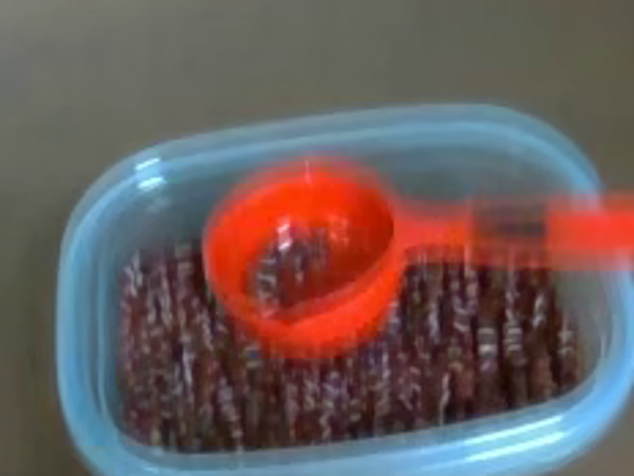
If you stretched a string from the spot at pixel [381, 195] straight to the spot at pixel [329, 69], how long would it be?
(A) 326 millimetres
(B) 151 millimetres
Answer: B
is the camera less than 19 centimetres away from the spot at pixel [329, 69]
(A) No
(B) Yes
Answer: A
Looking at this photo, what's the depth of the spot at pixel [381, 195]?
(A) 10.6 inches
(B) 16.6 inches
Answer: A
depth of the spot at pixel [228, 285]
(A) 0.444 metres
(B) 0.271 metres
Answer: B
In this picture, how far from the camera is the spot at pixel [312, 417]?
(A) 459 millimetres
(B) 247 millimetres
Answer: B
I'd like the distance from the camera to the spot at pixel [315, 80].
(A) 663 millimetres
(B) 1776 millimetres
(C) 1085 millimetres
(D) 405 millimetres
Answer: D
